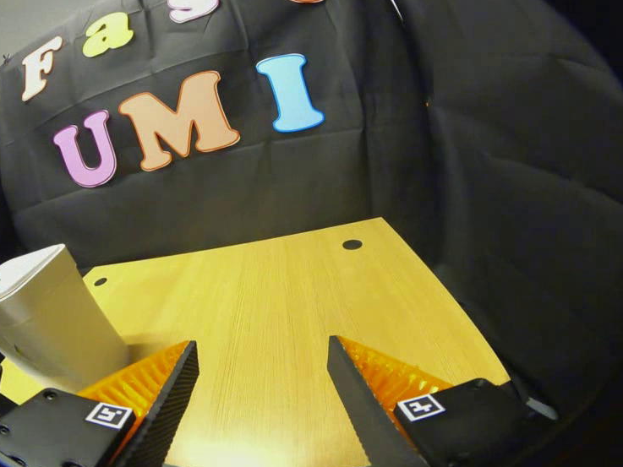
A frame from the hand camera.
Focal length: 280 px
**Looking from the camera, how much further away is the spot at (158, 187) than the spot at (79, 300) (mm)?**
523

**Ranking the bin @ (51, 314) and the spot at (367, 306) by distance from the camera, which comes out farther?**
spot at (367, 306)

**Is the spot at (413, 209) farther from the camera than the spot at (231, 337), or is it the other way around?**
spot at (413, 209)

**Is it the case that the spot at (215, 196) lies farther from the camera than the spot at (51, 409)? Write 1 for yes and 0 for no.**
1

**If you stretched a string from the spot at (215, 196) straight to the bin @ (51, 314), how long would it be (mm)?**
681

